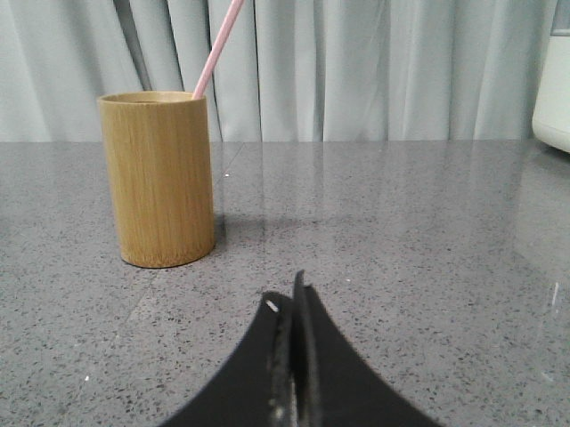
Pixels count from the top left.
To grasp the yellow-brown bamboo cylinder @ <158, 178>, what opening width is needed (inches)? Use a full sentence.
Side to side, the width of the yellow-brown bamboo cylinder @ <158, 178> is about 3.1 inches.
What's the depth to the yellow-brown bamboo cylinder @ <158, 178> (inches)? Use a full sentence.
The yellow-brown bamboo cylinder @ <158, 178> lies at roughly 12.8 inches from the camera.
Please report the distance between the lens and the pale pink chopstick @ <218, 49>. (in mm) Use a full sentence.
The camera is separated from the pale pink chopstick @ <218, 49> by 330 millimetres.
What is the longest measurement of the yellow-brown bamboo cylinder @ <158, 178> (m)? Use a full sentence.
The estimated length of the yellow-brown bamboo cylinder @ <158, 178> is 0.150 metres.
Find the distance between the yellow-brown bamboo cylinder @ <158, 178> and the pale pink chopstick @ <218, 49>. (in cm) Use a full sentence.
The yellow-brown bamboo cylinder @ <158, 178> and the pale pink chopstick @ <218, 49> sit about 10.7 centimetres from each other.
